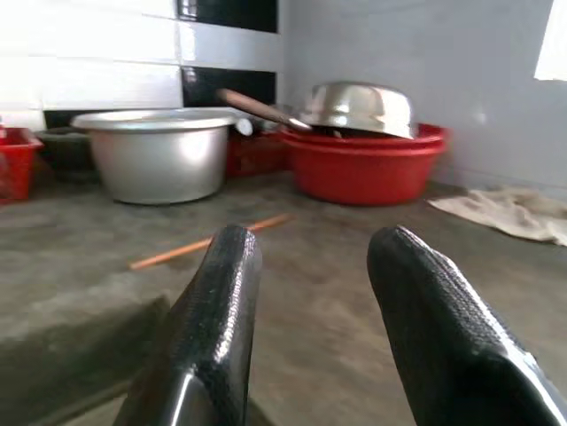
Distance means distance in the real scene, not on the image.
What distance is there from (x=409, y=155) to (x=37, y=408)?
1.592 ft

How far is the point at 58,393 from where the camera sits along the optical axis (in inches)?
11.07

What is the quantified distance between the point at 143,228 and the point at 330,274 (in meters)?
0.245

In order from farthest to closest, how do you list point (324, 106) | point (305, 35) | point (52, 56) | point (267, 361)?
point (305, 35), point (52, 56), point (324, 106), point (267, 361)

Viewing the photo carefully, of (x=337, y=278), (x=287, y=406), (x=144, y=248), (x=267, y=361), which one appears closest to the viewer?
(x=287, y=406)

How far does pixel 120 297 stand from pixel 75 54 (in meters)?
0.617

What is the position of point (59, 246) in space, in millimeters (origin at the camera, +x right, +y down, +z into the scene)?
(-243, 39, 392)

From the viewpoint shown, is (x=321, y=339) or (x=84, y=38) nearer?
(x=321, y=339)

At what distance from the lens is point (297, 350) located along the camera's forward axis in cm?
24.8

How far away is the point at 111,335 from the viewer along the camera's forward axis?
0.963ft

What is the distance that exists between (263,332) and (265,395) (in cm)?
5.8

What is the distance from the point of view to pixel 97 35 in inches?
28.34

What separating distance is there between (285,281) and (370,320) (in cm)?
8.8

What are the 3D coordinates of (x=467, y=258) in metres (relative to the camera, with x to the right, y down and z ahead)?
(0.200, 0.053, 0.392)

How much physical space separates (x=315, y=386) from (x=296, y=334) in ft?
0.163

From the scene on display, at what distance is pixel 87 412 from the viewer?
0.987 ft

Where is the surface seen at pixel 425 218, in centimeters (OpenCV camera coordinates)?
(20.1, 1.2, 51.0)

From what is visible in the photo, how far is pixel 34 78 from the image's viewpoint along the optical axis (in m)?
0.680

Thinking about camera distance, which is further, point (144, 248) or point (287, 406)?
point (144, 248)

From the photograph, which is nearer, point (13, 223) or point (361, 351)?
point (361, 351)

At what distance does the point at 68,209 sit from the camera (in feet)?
1.672

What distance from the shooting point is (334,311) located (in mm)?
291

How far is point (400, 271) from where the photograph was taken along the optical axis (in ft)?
0.270
